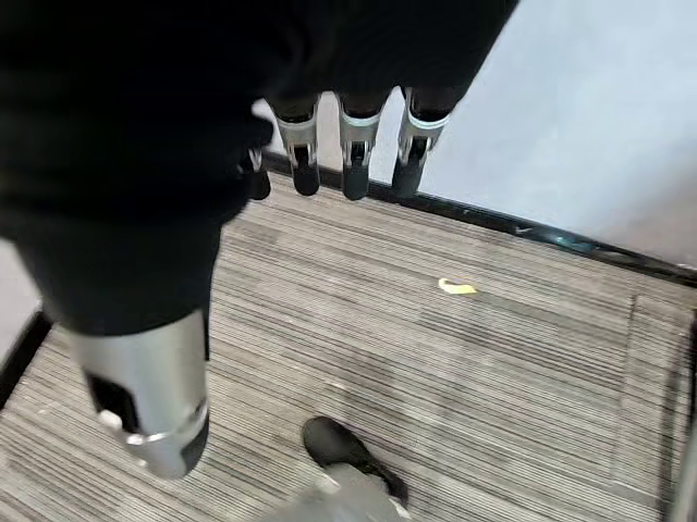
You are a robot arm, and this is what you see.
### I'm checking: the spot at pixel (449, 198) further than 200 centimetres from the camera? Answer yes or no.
No.

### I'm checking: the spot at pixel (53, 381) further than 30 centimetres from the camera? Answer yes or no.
Yes.

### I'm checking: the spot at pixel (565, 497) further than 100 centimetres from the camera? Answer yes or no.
No.

